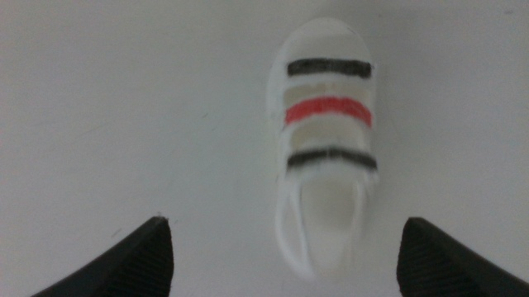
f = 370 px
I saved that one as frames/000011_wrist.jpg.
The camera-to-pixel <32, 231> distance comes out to twenty-one centimetres.
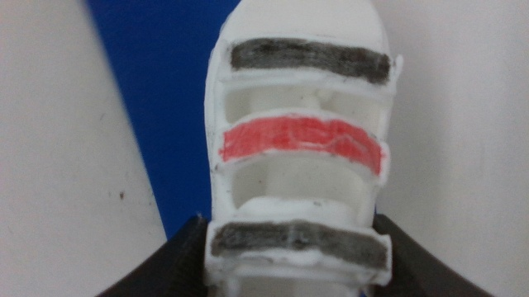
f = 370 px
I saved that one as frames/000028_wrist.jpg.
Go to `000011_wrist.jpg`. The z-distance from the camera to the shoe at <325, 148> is sixteen centimetres.
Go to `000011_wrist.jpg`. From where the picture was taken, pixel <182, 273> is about twenty-one centimetres away.
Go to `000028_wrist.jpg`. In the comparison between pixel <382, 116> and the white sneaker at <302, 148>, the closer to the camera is the white sneaker at <302, 148>.
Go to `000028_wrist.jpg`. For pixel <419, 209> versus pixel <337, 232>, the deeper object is pixel <419, 209>.
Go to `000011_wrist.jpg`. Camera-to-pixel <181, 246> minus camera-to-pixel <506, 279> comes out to thirteen centimetres.
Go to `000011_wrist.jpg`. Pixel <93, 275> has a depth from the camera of eight centimetres.
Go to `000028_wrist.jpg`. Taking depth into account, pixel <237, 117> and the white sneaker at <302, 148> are two centimetres apart.
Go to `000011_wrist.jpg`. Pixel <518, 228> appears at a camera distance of twenty-one centimetres.
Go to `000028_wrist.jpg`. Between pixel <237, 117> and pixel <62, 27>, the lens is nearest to pixel <237, 117>.
